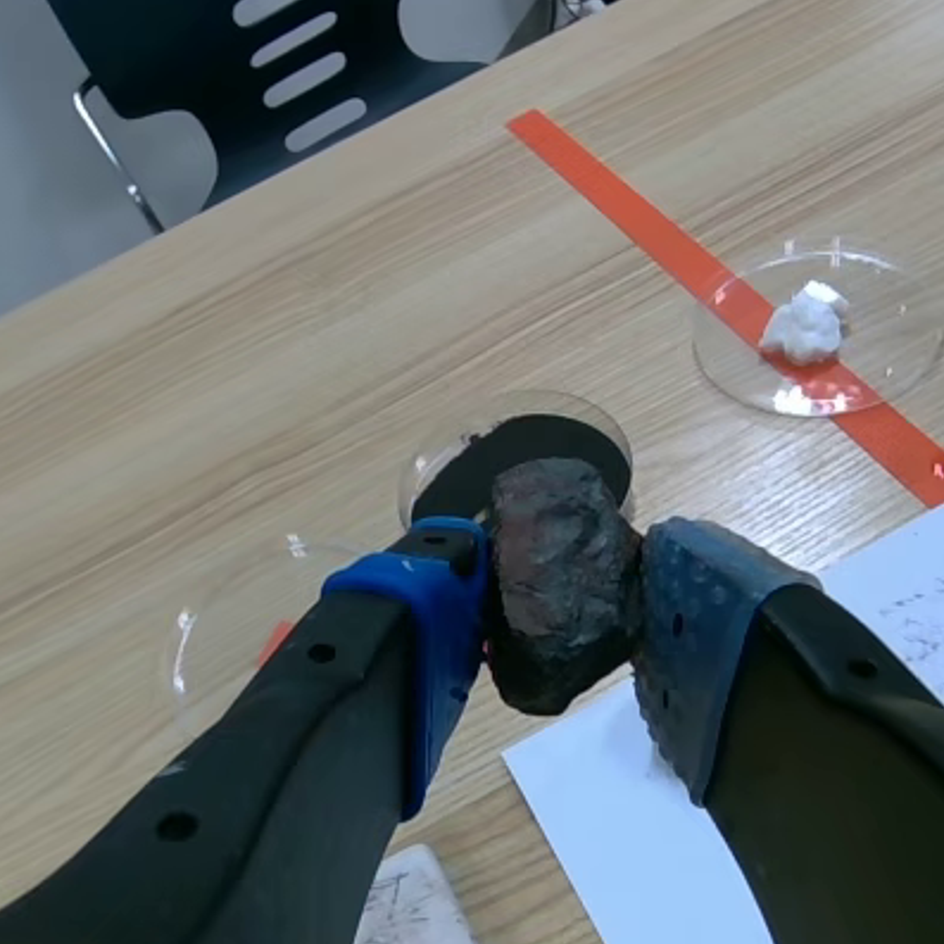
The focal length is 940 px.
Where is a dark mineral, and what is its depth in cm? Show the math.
Location: (552, 590)
Opposite edges: (563, 712), (568, 458)
Size in the image = √((568 − 563)² + (712 − 458)²) = 254 px
Actual size ≈ 3.5 cm
Distance = focal length × actual size / size in the image = 940 × 3.5 / 254 = 13.0 cm
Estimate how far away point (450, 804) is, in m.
0.285
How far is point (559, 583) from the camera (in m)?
0.121
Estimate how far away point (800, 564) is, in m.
0.302
